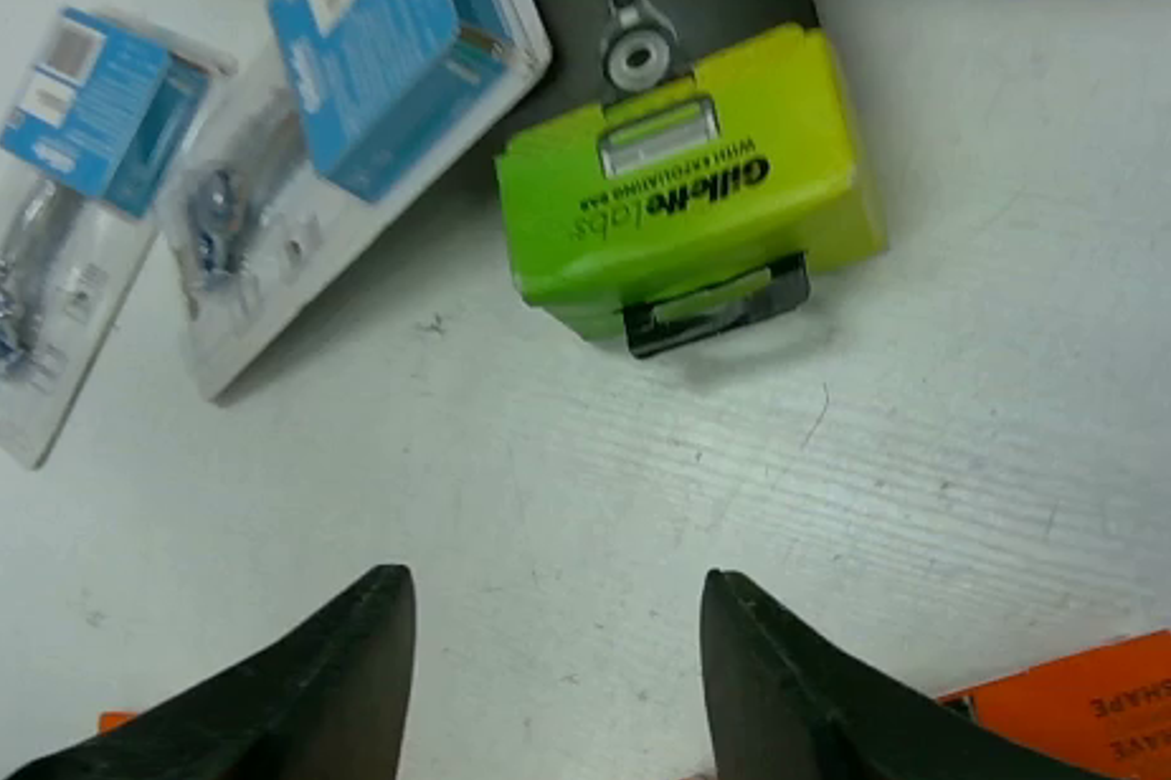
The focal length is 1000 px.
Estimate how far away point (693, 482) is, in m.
0.307
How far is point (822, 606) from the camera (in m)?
0.285
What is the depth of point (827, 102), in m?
0.253
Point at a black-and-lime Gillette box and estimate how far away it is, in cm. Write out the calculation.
Pixel: (683, 163)
Opposite edges: (518, 107), (833, 59)
Span in the image = √((833 - 518)² + (107 - 59)²) = 319 px
Real span ≈ 9.0 cm
Depth = focal length × real span / span in the image = 1000 × 9.0 / 319 = 28.2 cm
